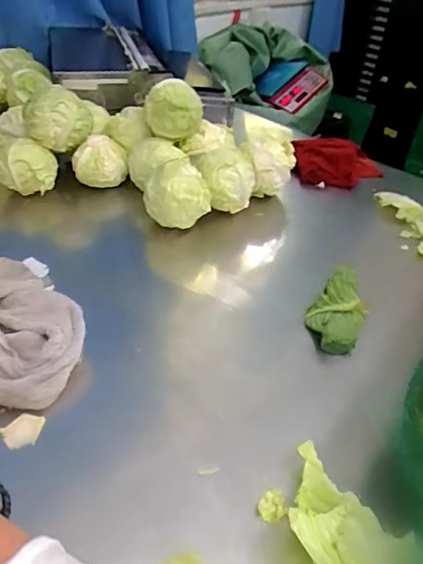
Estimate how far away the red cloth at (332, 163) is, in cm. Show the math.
Edges: (296, 167), (382, 173)
Actual size ≈ 19.6 cm
Apparent size = √((382 - 296)² + (173 - 167)²) = 86 px
Focal length ≈ 450 px
Distance = focal length · actual size / apparent size = 450 · 19.6 / 86 = 102.6 cm
